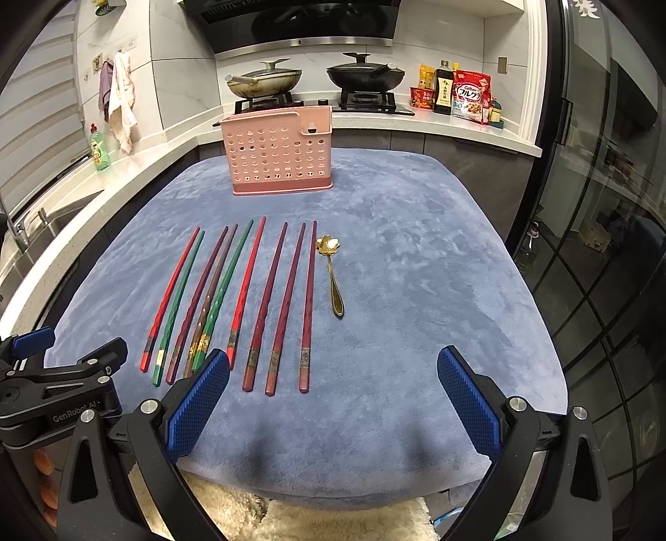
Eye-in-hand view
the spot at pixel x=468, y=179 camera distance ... 85 cm
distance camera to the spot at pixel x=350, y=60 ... 95 cm
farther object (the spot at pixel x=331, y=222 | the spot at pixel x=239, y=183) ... the spot at pixel x=239, y=183
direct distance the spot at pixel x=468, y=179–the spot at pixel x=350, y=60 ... 85 cm
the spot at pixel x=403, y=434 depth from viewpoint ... 17 cm
